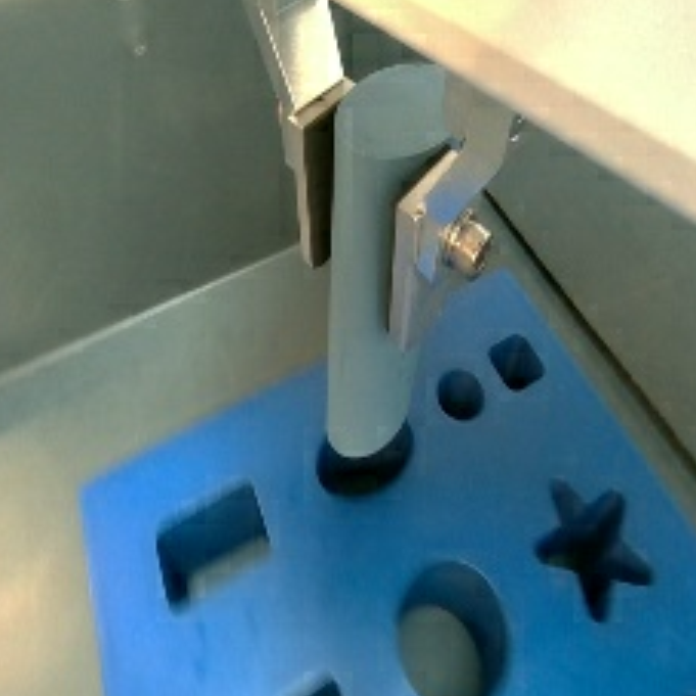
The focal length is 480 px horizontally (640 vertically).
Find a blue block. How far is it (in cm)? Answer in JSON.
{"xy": [194, 676], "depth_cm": 17.6}
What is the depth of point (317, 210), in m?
0.14
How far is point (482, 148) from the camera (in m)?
0.10
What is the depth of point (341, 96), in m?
0.13
